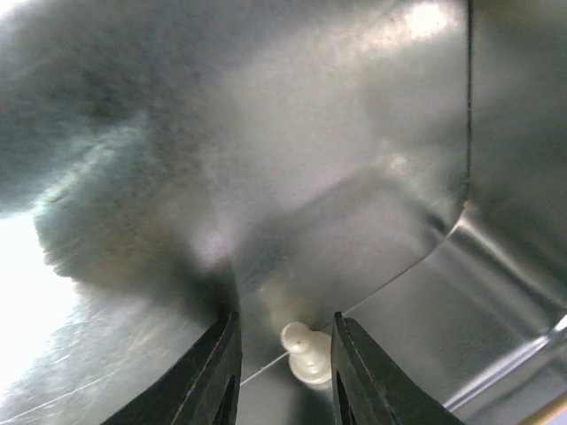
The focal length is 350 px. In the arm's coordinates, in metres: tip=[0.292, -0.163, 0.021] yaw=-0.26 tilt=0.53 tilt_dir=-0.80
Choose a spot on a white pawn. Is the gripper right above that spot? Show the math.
White pawn: at (317, 347)
Going straight down, the gripper lands at: (273, 311)
Error right in the image: about 0.000 m
Error up in the image: about 0.020 m, after correcting for the viewing angle (in raw pixels, the point is below the landing spot)
Image right, in the arm's axes = (cos(yaw), sin(yaw)) = (cos(-0.26), sin(-0.26)) = (0.966, -0.257)
Image up, in the arm's axes = (-sin(yaw), cos(yaw)) = (0.257, 0.966)
Move = error right * image right + error up * image up = 0.000 * (0.966, -0.257) + 0.020 * (0.257, 0.966) = (0.005, 0.019) m
New position = tip + move = (0.292, -0.163) + (0.005, 0.019) = (0.297, -0.144) m
Length of the move = sqrt(0.005^2 + 0.019^2) = 0.01965 m
Lined up (within 0.02 m)? 0.01965 < 0.02, so yes
